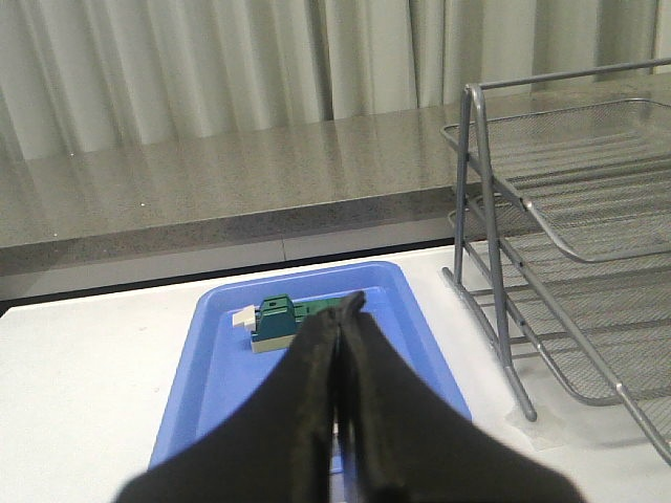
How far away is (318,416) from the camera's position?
76 millimetres

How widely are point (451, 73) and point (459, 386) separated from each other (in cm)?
91.9

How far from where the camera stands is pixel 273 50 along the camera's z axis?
1211 millimetres

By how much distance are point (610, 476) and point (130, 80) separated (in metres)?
1.17

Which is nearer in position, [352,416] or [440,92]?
[352,416]

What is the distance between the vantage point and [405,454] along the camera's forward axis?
0.07m

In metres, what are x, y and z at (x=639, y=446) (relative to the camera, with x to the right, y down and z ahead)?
(0.236, 0.171, 0.404)

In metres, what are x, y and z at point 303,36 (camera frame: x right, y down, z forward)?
(-0.074, -0.436, 1.171)

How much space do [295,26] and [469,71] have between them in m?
0.43

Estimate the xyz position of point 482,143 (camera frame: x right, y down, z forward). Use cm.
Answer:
(12.7, -7.4, 44.6)

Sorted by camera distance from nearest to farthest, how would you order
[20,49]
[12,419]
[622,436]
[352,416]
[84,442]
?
[352,416]
[622,436]
[84,442]
[12,419]
[20,49]

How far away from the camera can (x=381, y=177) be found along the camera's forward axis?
80.6 cm

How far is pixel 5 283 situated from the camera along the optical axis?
2.479 ft

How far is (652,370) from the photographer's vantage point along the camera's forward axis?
1.506 ft

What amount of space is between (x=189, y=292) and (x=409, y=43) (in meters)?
0.80

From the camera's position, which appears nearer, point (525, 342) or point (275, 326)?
point (525, 342)

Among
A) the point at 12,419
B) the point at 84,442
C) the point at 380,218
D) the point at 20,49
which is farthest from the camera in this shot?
the point at 20,49

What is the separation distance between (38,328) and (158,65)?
2.389 feet

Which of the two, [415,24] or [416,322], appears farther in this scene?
[415,24]

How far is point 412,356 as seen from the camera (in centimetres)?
52.5

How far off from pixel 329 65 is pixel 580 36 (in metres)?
0.59

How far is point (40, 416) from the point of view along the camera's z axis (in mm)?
531

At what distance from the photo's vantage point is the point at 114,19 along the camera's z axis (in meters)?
1.13
